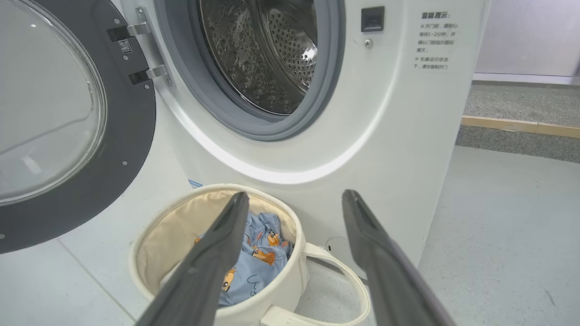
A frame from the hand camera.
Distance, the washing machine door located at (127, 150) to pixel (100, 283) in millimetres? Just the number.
380

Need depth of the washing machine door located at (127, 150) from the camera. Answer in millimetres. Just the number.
459

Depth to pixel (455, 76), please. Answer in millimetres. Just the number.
202

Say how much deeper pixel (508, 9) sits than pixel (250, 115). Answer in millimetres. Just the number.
258

